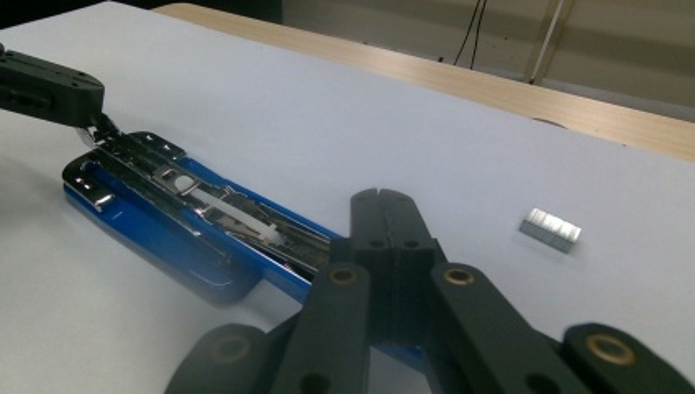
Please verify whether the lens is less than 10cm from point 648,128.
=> No
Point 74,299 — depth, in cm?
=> 15.1cm
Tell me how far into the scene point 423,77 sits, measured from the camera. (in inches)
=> 13.6in
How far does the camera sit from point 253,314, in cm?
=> 14.6cm
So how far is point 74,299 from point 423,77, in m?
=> 0.316m
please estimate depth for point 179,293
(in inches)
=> 6.0in
